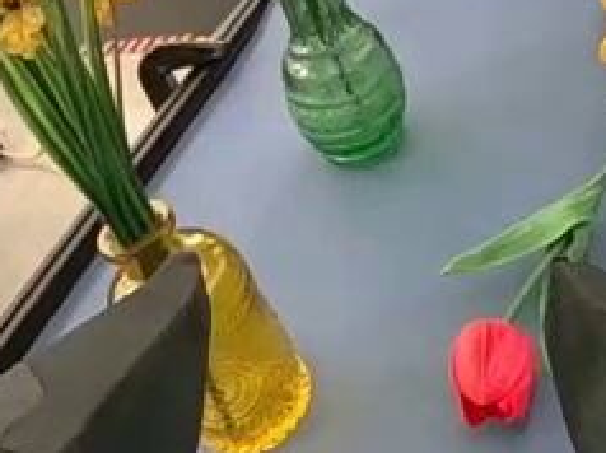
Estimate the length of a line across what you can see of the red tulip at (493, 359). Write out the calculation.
True size ≈ 4.1 cm
Edges: (493, 319), (493, 418)
Apparent size = 418 − 319 = 99 px
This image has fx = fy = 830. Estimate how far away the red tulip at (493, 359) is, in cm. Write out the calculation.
Depth = focal length × true size / apparent size = 830 × 4.1 / 99 = 34.4 cm
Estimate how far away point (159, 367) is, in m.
0.080
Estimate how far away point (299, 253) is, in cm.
48.0
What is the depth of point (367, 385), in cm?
38.9
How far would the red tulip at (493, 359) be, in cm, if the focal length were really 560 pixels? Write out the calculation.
Depth = focal length × true size / apparent size = 560 × 4.1 / 99 = 23.2 cm
